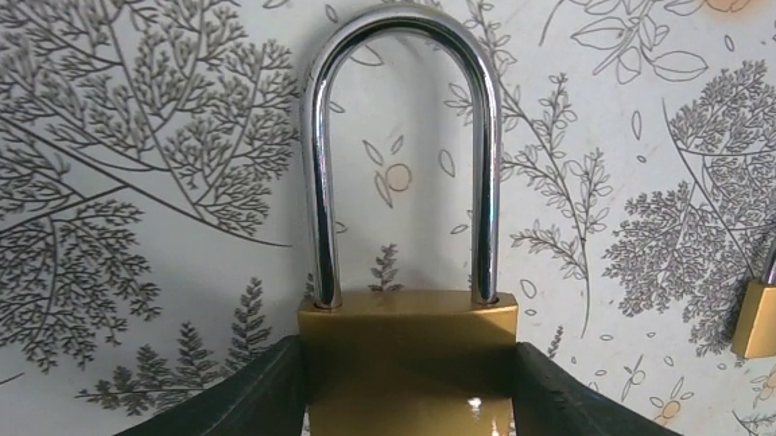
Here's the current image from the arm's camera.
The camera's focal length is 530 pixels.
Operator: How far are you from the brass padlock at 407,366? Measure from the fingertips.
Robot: That's about 0.012 m.
